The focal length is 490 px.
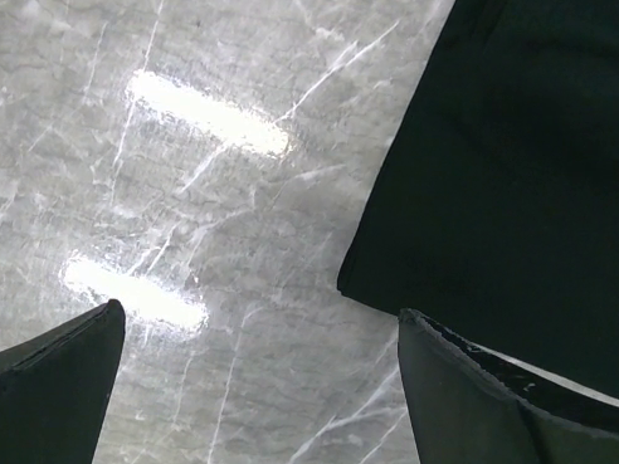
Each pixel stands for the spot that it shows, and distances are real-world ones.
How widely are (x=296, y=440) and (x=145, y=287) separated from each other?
114 millimetres

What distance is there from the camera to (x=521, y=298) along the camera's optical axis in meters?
0.26

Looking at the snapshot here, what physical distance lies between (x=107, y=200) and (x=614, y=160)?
0.25 metres

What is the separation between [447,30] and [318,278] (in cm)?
13.4

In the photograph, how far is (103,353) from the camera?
0.13 metres

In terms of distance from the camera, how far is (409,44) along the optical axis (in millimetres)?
243

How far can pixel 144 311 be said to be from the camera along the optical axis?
244mm

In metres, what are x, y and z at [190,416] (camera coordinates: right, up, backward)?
(-0.063, -0.098, -0.252)

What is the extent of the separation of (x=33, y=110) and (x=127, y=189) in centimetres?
5.8

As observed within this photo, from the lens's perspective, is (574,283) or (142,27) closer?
(142,27)

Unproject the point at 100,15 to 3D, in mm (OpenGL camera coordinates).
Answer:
(-98, 101, -229)

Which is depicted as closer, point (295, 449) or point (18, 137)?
point (18, 137)

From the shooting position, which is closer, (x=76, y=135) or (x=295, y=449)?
(x=76, y=135)

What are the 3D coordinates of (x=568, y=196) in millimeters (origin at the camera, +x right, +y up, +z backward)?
(129, 17, -256)

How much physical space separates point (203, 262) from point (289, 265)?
4.4 centimetres

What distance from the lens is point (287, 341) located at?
252 mm

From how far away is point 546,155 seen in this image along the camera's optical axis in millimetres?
252

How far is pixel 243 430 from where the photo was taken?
25.5cm

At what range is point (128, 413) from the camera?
24.9 centimetres

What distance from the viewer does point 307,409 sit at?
0.26 meters

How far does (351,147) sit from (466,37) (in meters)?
0.07
